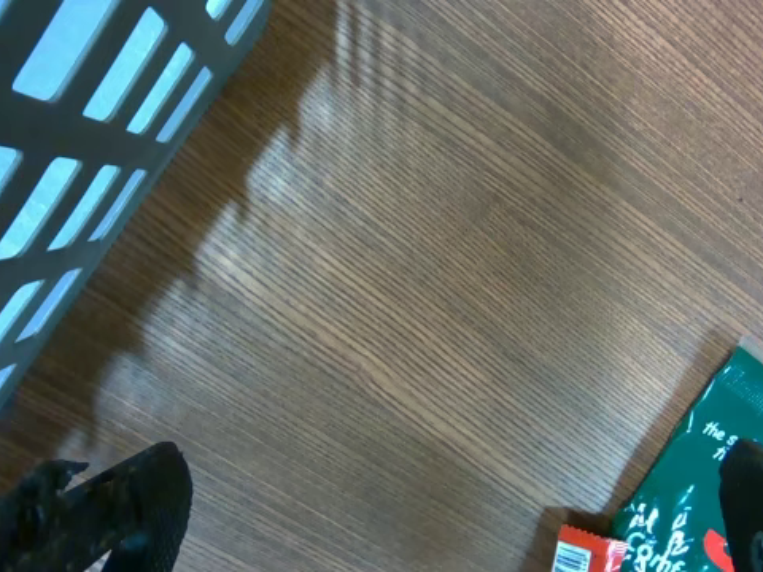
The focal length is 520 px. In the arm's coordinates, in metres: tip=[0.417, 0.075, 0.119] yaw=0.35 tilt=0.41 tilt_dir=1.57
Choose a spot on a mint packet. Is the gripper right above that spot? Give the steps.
Mint packet: at (759, 404)
Going straight down, the gripper lands at: (412, 342)
Error right in the picture ≈ 0.170 m
Error up in the picture ≈ -0.034 m
Picture right, in the arm's axes = (cos(yaw), sin(yaw)) = (cos(0.35), sin(0.35)) = (0.939, 0.343)
Picture up, in the arm's axes = (-sin(yaw), cos(yaw)) = (-0.343, 0.939)
Move = error right × picture right + error up × picture up = 0.170 × (0.939, 0.343) + (-0.034) × (-0.343, 0.939) = (0.171, 0.026) m
Goal = tip + move = (0.417, 0.075) + (0.171, 0.026) = (0.588, 0.101) m
Length of the move = √(0.171² + 0.026²) = 0.173 m
Lined up (within 0.02 m)? 0.173 ≥ 0.02, so no
